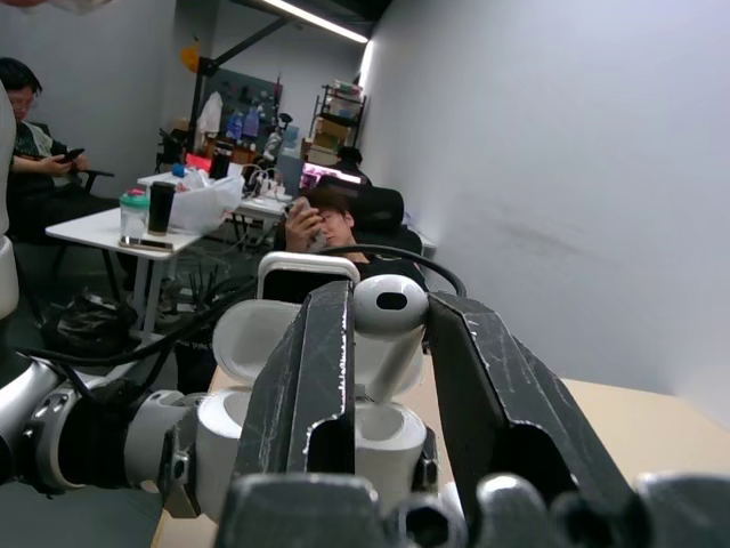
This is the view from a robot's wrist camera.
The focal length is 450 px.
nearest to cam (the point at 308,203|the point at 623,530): point at 623,530
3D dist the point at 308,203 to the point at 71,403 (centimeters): 90.9
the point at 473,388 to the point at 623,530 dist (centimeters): 2.5
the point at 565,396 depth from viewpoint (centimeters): 6.4
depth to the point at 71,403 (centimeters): 25.7
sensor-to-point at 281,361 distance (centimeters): 6.8
